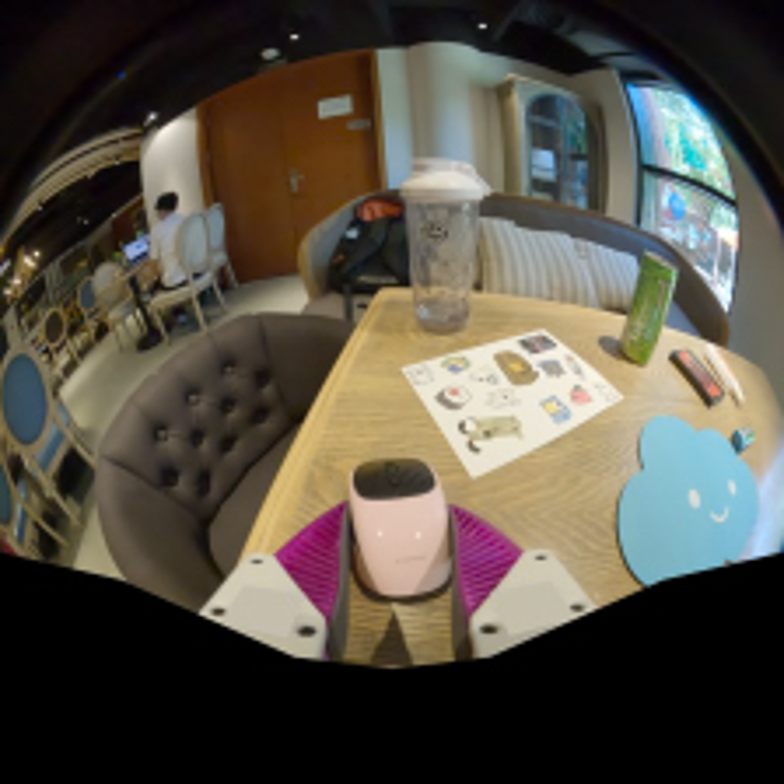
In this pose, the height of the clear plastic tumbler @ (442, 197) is twenty-one centimetres.
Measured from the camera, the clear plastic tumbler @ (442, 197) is twenty-seven centimetres away.
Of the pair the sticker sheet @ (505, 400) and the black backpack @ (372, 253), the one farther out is the black backpack.
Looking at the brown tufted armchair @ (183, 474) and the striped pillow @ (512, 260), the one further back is the striped pillow.
